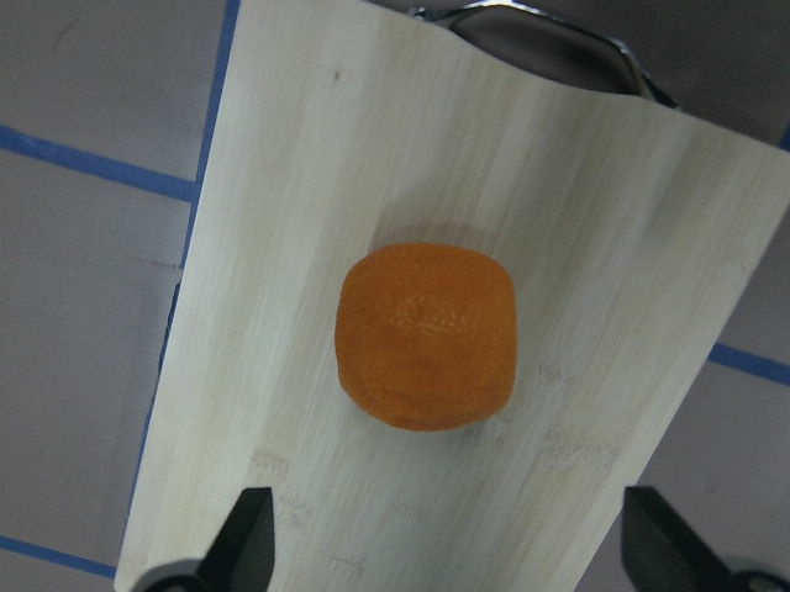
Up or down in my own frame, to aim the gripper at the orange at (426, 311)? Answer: Up
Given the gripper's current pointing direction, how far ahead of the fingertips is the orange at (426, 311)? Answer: 3.3 centimetres
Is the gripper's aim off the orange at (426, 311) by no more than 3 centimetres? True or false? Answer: False
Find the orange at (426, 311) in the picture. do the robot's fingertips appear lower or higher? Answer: Lower
